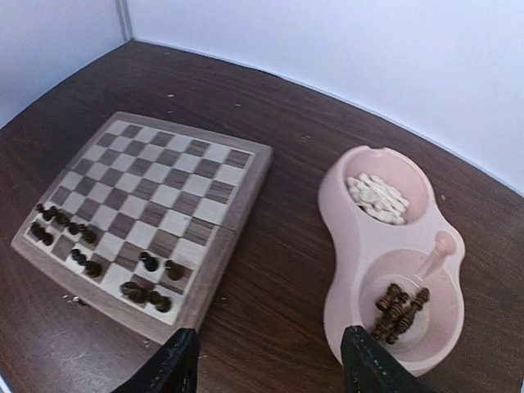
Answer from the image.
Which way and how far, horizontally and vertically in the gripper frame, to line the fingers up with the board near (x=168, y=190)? left by 12.5 centimeters, down by 4.2 centimeters
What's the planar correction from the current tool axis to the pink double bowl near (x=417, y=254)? right by 16.7 centimeters, down by 8.4 centimeters
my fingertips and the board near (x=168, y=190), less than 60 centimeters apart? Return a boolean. true
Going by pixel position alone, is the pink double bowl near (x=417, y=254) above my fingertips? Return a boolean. true
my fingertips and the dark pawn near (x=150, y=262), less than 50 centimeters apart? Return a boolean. true
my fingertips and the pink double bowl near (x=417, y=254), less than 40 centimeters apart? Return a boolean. true
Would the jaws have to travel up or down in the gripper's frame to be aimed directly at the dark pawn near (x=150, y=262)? down
